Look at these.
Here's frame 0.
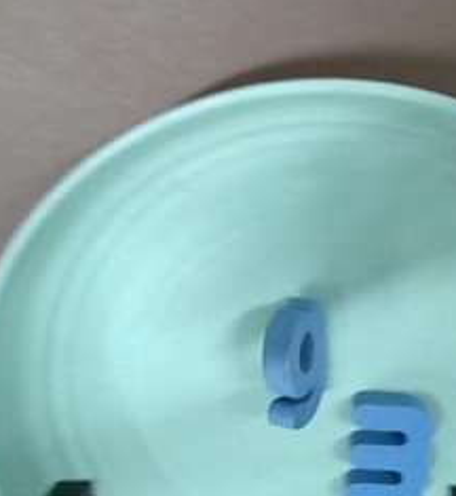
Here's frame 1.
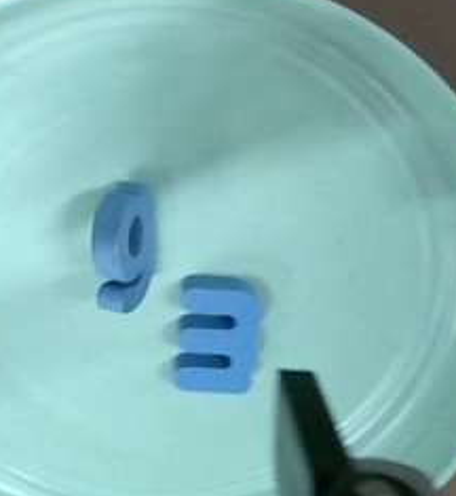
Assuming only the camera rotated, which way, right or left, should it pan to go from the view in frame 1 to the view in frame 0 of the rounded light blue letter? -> Left.
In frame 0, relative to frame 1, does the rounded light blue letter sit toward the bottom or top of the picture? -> Bottom.
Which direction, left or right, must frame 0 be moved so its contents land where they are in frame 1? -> Left.
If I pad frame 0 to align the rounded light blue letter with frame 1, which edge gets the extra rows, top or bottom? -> Bottom.
